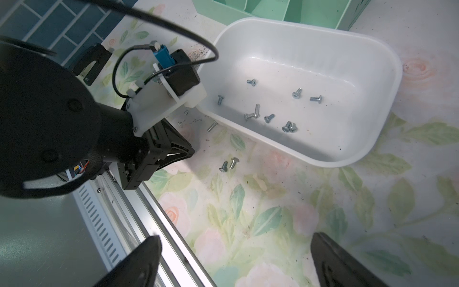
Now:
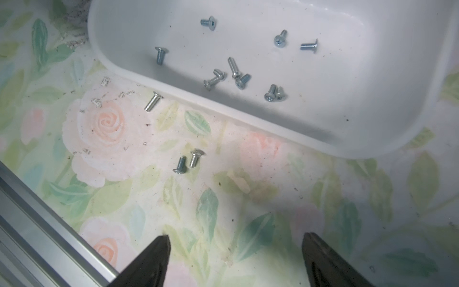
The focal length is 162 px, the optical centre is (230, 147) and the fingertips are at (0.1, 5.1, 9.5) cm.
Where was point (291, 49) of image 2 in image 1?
[303, 100]
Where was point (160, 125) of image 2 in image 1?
[214, 140]
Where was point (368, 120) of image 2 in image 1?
[354, 149]
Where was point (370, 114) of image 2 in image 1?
[356, 146]
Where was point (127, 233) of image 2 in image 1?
[185, 205]
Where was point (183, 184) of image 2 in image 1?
[223, 179]
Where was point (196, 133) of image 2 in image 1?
[236, 148]
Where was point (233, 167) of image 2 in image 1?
[257, 172]
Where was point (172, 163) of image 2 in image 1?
[219, 165]
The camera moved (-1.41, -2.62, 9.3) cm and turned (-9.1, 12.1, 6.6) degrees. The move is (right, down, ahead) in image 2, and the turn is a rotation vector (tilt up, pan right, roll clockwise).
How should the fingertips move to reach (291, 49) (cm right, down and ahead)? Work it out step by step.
Match in image 1: (303, 100)
Lens distortion: small
Corrected for the turn = (303, 100) rotated by (9.1, -12.1, -6.6) degrees = (261, 68)
Shift in x = 261 − 291 = -30 px
Pixels from centre = 261 − 230 = 31 px
Depth = (focal length × move right − pixels from centre × move ahead) / shift = (162 × (-1.41) − 31 × 9.3) / (-30) = (-228.42 − 288.3) / (-30) = -516.72 / (-30) = 17.2 cm
Right of the camera ≈ 6.4 cm
Down from the camera ≈ -9.8 cm
From the fingertips = (right, down, depth) − fingertips = (6.4, -9.8, 17.2) − (0.1, 5.1, 9.5) = (6.3, -14.9, 7.7) cm
Between the fingers? no
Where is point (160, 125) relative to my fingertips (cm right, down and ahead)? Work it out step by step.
Match in image 1: (214, 140)
Lens distortion: small
Corrected for the turn = (214, 140) rotated by (9.1, -12.1, -6.6) degrees = (175, 117)
Shift in x = 175 − 160 = 15 px
Pixels from centre = 175 − 230 = -55 px
Depth = (focal length × move right − pixels from centre × move ahead) / shift = (162 × (-1.41) − (-55) × 9.3) / 15 = (-228.42 − (-511.5)) / 15 = 283.08 / 15 = 18.9 cm
Right of the camera = (x − centre x) × depth / focal length = (160 − 230) × 18.9 / 162 = -8.2 cm
Down from the camera = (y − centre y) × depth / focal length = (125 − 147) × 18.9 / 162 = -2.6 cm
From the fingertips = (right, down, depth) − fingertips = (-8.2, -2.6, 18.9) − (0.1, 5.1, 9.5) = (-8.3, -7.7, 9.4) cm
Between the fingers? no
